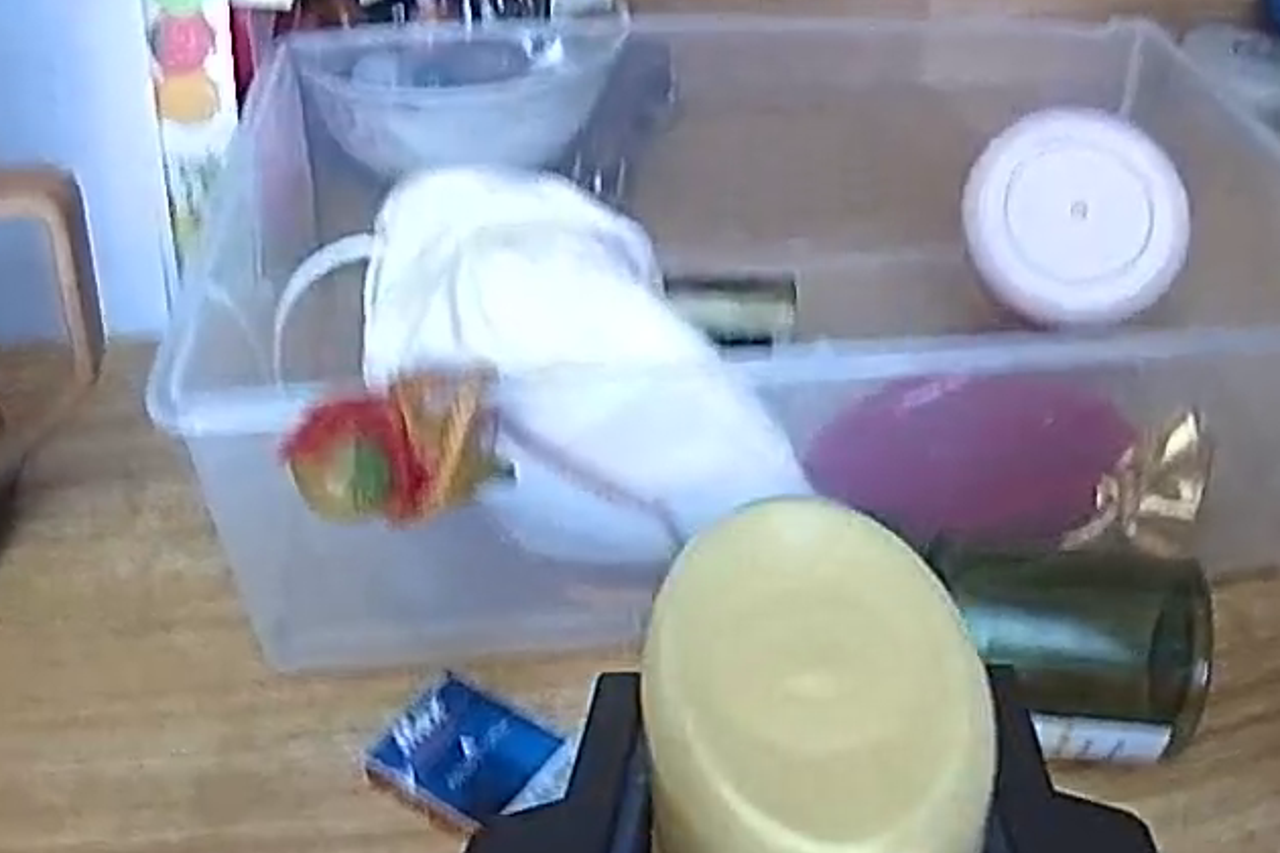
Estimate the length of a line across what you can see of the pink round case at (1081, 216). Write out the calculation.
True size ≈ 6.1 cm
Opposite edges: (962, 225), (1189, 209)
Size in the image = √((1189 - 962)² + (225 - 209)²) = 228 px
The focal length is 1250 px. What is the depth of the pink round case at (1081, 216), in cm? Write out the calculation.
Distance from the camera = focal length · true size / size in the image = 1250 · 6.1 / 228 = 33.4 cm
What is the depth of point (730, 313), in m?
0.305
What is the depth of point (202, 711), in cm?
22.4
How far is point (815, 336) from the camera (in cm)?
34.6
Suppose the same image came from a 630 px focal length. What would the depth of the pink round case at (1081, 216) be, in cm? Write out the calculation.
Distance from the camera = focal length · true size / size in the image = 630 · 6.1 / 228 = 16.9 cm
